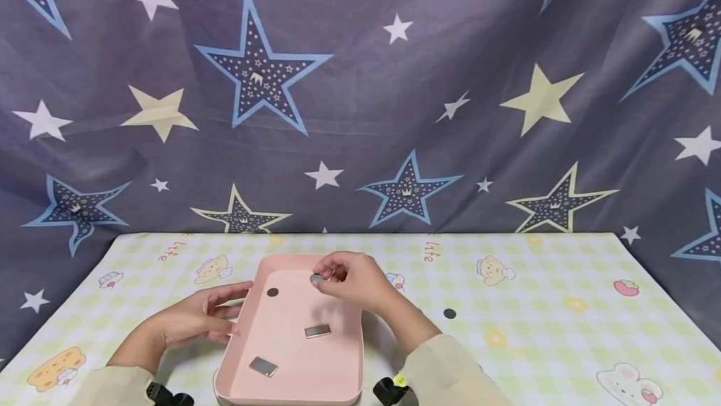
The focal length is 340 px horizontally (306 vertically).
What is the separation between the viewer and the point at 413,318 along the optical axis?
398 mm

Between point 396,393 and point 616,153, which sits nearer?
point 396,393

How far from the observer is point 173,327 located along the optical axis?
0.415 meters

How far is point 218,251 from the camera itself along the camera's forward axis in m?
0.673

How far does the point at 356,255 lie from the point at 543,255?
15.88 inches

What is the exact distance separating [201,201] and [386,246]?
37.6 centimetres

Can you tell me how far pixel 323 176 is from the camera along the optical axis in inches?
22.90

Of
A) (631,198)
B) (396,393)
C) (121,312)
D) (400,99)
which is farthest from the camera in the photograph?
(631,198)

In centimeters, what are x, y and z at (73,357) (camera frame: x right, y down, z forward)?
(-42.0, 25.0, 47.9)

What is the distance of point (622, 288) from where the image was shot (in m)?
0.577

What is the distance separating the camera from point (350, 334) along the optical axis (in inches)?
19.61

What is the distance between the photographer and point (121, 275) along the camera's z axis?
2.037 ft

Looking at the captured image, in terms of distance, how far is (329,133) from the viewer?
0.519 m

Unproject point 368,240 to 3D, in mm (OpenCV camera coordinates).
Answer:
(16, 84, 688)

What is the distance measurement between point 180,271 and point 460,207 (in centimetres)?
54.8

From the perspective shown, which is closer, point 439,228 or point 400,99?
point 400,99

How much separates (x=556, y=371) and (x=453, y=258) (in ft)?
0.837

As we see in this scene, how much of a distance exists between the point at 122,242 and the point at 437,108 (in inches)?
26.56

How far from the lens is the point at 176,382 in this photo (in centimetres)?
44.5

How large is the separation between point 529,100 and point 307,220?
44.7cm

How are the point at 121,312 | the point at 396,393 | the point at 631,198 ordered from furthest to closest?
the point at 631,198 → the point at 121,312 → the point at 396,393

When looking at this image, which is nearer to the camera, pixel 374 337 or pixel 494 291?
pixel 374 337

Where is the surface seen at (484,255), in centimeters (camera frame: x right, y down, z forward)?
(23.7, 11.3, 65.8)
